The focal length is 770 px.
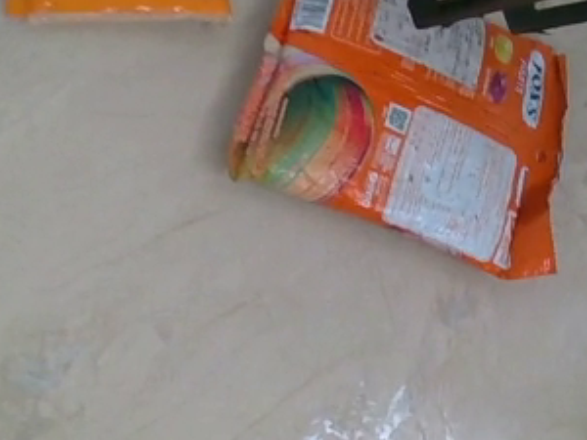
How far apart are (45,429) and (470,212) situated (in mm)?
215

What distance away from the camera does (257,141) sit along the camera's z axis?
1.123ft

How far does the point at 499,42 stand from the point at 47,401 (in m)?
0.276

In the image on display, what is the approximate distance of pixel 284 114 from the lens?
0.345m

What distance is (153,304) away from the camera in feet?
1.094

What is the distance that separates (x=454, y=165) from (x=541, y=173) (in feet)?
0.175

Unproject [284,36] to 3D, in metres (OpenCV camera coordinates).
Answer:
(-0.004, -0.085, 0.356)

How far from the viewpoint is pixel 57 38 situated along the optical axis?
344 mm

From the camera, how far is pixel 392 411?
0.358m

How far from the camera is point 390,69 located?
0.361 m

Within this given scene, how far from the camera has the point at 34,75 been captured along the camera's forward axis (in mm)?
337

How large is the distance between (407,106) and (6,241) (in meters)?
0.189

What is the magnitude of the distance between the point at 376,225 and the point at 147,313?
119 millimetres

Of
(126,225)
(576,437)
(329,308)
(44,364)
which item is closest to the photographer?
(44,364)

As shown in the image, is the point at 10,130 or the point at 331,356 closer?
the point at 10,130

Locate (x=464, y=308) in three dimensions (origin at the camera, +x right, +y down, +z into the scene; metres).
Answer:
(0.086, 0.044, 0.380)

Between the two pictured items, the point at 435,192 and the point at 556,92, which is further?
the point at 556,92

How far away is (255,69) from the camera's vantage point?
37.1 centimetres

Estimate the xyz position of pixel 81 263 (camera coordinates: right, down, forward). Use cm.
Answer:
(-9.1, 1.9, 32.7)

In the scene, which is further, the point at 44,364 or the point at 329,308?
the point at 329,308

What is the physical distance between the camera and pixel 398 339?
1.201 ft

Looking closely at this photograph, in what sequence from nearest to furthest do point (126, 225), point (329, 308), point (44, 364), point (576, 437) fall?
point (44, 364)
point (126, 225)
point (329, 308)
point (576, 437)

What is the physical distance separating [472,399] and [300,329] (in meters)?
0.095
